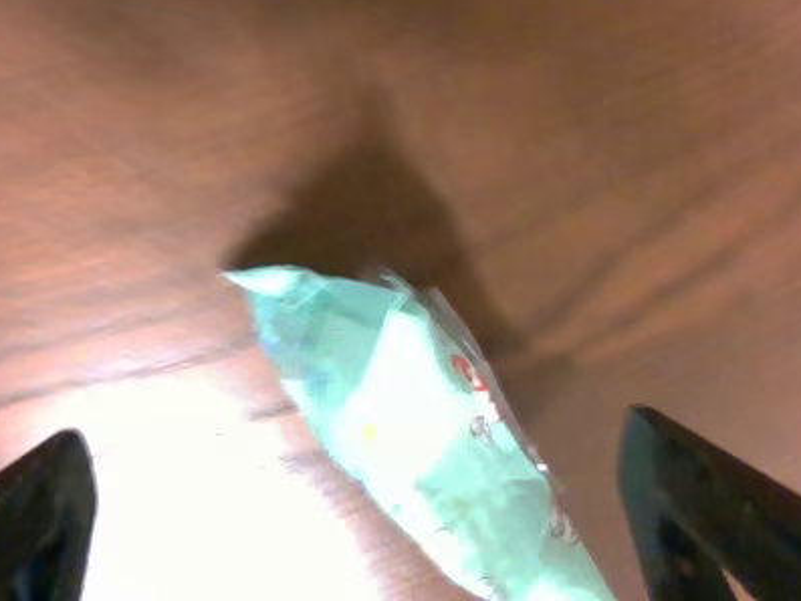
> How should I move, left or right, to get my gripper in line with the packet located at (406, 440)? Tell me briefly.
Right, no doubt.
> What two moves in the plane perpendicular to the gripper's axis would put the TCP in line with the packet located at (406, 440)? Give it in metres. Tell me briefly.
You'd move 0.016m to the right and 0.037m down.
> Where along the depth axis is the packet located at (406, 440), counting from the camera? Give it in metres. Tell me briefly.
Somewhere near 0.154m.
